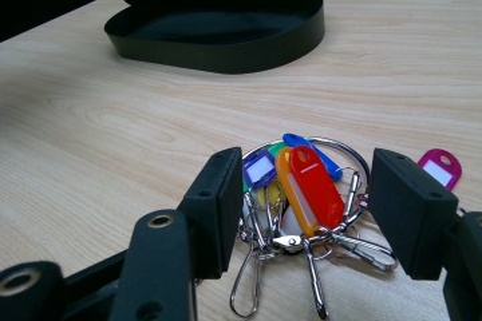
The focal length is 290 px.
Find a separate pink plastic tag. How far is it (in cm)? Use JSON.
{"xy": [441, 166], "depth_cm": 15.7}
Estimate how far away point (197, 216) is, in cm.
7.2
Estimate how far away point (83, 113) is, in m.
0.277
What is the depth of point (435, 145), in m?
0.178
